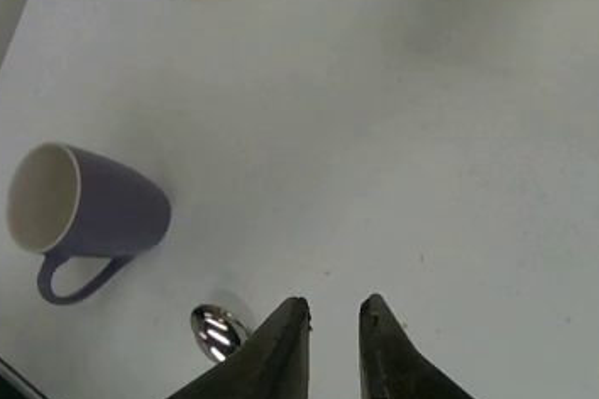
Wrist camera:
Compared with the jaws, the grey-purple ceramic mug at (76,202) is off to the left.
Straight-line range from the fingertips to the shiny metal spoon at (220,332): 36 cm.
The grey-purple ceramic mug at (76,202) is at a depth of 46 cm.
